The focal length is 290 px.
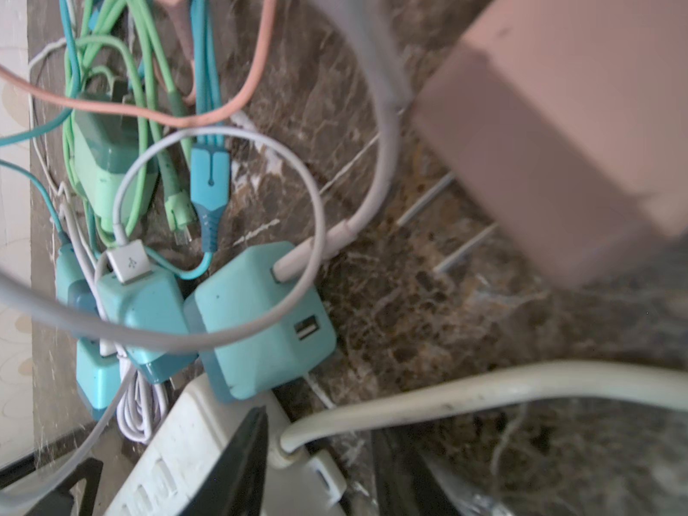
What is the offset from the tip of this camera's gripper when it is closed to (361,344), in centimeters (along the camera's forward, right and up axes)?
(0.3, 1.4, 2.3)

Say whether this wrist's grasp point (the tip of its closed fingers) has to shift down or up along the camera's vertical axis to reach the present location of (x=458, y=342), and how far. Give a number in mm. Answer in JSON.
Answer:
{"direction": "up", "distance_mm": 28}

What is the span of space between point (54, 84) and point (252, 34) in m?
0.233

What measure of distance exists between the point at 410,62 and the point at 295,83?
3.9 cm

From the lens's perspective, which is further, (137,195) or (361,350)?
(137,195)

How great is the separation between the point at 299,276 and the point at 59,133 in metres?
0.280

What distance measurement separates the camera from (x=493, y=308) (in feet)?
0.249

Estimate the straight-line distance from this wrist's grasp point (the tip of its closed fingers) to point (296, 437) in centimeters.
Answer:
1.7

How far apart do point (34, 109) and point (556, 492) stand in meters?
0.427

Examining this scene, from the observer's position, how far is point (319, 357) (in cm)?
9.2

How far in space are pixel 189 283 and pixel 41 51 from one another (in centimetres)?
25.2

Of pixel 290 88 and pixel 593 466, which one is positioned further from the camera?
pixel 290 88

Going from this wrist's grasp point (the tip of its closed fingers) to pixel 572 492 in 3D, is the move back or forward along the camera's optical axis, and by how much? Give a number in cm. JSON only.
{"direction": "back", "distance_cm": 2.1}

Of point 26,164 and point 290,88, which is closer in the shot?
point 290,88

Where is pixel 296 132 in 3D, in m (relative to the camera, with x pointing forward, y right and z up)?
(0.098, -0.017, 0.040)

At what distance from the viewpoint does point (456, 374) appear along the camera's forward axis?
0.274 ft

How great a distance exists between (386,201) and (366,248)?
0.049ft

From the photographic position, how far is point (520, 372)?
0.074 meters

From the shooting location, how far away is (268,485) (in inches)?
3.86

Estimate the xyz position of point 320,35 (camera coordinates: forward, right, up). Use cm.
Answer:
(8.8, -0.8, 6.4)

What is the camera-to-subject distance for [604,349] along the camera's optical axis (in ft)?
0.218

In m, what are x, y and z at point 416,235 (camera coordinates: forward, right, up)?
(0.083, 0.020, 0.006)

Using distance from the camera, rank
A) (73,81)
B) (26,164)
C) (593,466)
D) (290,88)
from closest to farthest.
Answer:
1. (593,466)
2. (290,88)
3. (73,81)
4. (26,164)

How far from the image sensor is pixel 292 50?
9.4 centimetres

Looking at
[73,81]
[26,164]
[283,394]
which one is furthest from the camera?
[26,164]

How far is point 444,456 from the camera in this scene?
8.9cm

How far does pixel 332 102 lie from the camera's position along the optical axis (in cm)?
9.0
